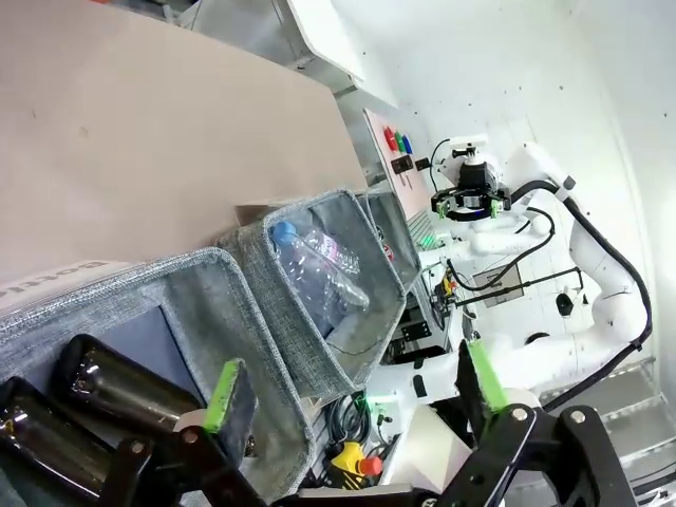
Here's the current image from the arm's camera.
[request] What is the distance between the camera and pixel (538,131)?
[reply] 2.87 m
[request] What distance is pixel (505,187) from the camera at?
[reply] 0.66 m
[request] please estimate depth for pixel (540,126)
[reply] 2.85 m
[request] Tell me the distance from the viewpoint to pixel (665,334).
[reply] 2.58 m
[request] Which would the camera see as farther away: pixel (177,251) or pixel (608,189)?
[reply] pixel (608,189)
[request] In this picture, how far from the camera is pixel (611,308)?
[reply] 0.61 m
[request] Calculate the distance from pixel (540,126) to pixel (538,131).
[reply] 0.05 m
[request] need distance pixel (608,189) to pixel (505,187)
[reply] 2.92 m
